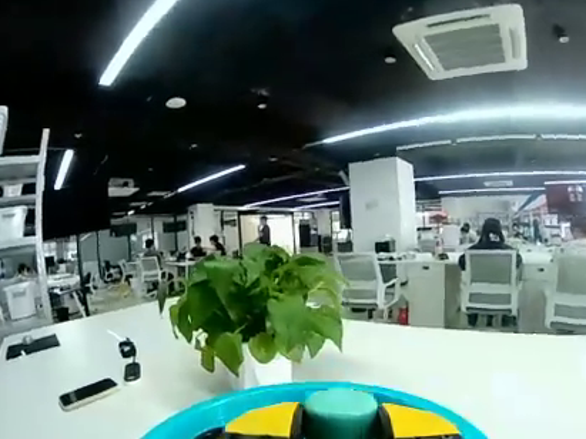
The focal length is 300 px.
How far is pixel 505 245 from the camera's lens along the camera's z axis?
2.044 metres

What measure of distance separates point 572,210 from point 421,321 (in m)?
2.052

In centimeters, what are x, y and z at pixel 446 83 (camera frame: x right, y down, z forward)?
(156.3, -154.0, 267.8)

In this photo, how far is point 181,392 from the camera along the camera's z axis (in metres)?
0.543

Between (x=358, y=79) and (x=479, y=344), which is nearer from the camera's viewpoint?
(x=479, y=344)

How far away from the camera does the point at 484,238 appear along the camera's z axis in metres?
2.196

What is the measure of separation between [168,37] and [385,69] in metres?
1.978

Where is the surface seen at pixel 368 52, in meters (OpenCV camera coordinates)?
(0.611, -1.532, 2.328)

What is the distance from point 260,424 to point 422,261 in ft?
10.200

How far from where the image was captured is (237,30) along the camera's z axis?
205.4 centimetres

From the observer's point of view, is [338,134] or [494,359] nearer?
[494,359]

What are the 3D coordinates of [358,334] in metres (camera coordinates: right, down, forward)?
(0.201, 0.353, 0.860)

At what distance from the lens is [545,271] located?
195.3cm

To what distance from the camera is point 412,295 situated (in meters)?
2.928

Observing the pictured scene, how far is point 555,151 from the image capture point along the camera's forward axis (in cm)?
396.1

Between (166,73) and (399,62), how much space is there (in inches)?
85.95

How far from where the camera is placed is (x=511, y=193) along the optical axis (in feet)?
15.860

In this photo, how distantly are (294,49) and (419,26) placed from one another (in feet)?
3.625

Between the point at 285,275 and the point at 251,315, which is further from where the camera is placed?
the point at 285,275

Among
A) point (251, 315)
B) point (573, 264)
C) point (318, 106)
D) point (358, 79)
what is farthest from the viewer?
point (318, 106)

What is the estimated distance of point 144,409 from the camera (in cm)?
45.9

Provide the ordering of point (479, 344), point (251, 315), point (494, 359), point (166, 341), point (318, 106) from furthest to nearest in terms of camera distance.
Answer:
point (318, 106) → point (166, 341) → point (479, 344) → point (494, 359) → point (251, 315)

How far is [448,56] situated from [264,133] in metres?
2.726
